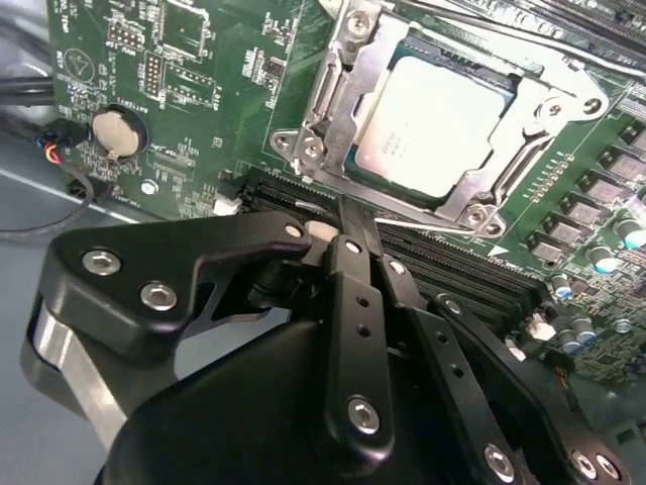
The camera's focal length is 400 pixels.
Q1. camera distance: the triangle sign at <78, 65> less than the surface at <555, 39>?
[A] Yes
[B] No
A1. B

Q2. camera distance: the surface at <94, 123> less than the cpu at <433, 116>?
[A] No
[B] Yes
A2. A

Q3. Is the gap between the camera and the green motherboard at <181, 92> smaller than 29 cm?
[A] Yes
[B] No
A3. A

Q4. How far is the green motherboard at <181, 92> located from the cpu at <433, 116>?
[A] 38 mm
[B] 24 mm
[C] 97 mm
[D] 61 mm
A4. C

